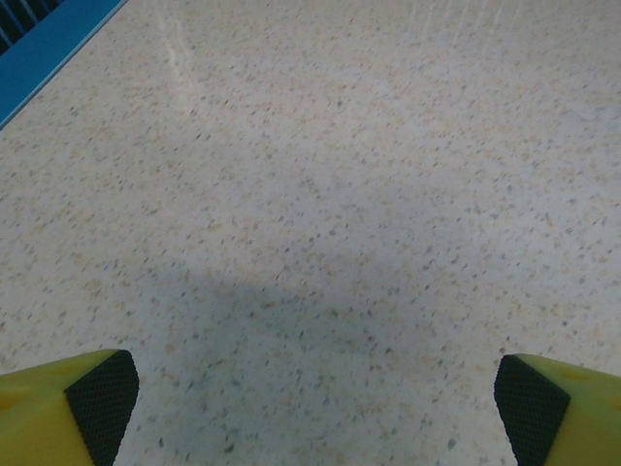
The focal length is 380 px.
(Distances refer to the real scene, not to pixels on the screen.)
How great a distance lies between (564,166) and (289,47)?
0.22 meters

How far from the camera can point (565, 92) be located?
0.28 meters

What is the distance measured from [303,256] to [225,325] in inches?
2.10

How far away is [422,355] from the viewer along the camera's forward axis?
0.17 m

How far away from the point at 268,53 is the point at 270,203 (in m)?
0.15

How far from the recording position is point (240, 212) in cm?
22.0

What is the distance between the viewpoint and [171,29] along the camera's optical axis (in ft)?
1.07

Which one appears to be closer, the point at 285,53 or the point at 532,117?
the point at 532,117

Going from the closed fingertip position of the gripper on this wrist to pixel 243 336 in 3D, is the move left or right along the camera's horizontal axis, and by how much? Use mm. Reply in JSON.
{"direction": "left", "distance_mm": 34}

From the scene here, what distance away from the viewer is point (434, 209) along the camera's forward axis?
0.722 ft

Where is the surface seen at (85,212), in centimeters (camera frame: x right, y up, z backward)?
(-13.2, 1.2, -22.1)

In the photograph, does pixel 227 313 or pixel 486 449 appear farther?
pixel 227 313

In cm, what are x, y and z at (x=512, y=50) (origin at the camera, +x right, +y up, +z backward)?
(16.5, 14.8, -30.6)

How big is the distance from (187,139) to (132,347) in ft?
0.46

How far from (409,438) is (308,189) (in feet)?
0.46

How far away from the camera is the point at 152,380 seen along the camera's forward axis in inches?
6.69

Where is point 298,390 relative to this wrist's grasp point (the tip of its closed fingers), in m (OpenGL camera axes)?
(-0.007, -0.036, -0.074)

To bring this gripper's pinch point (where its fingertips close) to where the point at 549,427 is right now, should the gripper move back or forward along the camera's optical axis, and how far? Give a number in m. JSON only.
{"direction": "back", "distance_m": 0.021}

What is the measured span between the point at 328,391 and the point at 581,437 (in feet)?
0.38

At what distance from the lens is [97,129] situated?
0.26 metres

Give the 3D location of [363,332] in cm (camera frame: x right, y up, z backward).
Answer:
(2.5, -4.8, -18.1)

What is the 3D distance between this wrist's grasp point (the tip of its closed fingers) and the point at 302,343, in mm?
88

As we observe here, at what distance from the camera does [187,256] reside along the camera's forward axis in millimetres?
204

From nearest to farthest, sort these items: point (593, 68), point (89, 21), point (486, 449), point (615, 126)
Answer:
point (486, 449)
point (615, 126)
point (593, 68)
point (89, 21)

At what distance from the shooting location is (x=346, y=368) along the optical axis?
0.17m

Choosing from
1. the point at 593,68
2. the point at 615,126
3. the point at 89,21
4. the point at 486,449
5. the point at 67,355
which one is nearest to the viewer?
the point at 486,449
